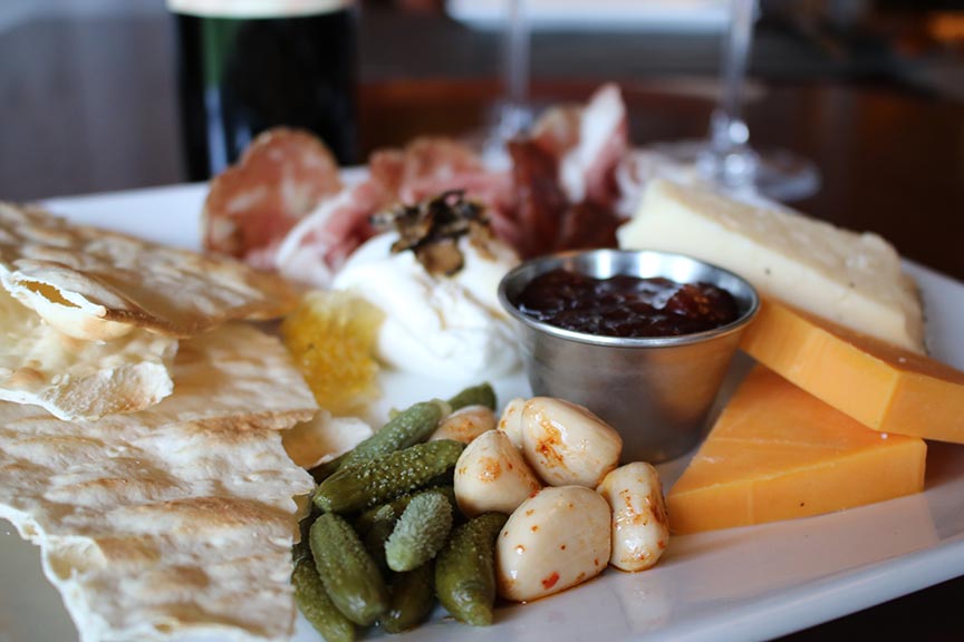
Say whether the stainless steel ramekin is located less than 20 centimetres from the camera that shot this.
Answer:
Nope.
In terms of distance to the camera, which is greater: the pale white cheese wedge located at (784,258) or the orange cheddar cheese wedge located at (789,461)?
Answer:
pale white cheese wedge
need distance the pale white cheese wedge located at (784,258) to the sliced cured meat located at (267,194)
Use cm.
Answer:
16.3
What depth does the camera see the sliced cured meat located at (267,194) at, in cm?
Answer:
46.4
